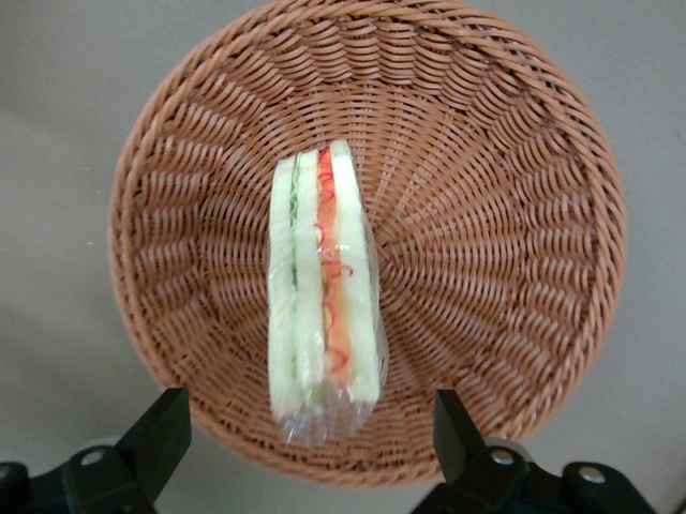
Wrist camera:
To bring the jaws onto the sandwich vertically in the wrist view, the gripper should travel 3 cm up.
In the tool frame, the basket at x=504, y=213 is offset from the fingertips by 11 cm to the right, 7 cm up and 11 cm forward.
Counting only the direction the gripper points, the sandwich is ahead of the jaw tips by 4 cm.
